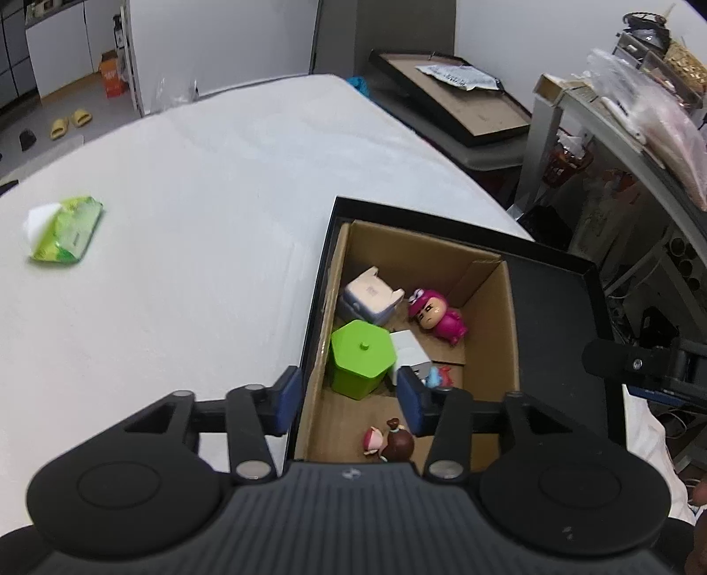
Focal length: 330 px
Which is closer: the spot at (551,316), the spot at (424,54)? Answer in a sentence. When the spot at (551,316) and the spot at (424,54) are compared by distance to the camera, the closer is the spot at (551,316).
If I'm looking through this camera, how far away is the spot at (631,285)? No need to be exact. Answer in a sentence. From the viewpoint of this photo, the spot at (631,285) is 65 centimeters away.
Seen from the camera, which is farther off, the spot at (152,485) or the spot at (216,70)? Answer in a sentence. In this photo, of the spot at (152,485) and the spot at (216,70), the more distant one is the spot at (216,70).
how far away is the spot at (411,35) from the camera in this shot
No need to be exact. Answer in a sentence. The z-distance from the camera to the spot at (411,35) is 71 centimeters.
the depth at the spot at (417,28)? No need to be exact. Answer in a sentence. Looking through the camera, the spot at (417,28) is about 70 centimeters away.
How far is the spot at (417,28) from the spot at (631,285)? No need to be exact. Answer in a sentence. A straight line from the spot at (417,28) to the spot at (631,285) would be 93 centimeters long.
